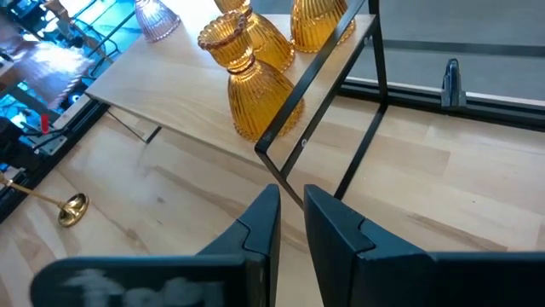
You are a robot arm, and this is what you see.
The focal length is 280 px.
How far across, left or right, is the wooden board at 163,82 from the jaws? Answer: 15.4 centimeters to the left
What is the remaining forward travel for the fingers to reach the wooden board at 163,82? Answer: 27.9 centimeters
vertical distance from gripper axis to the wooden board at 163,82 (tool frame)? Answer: 1.2 centimeters up
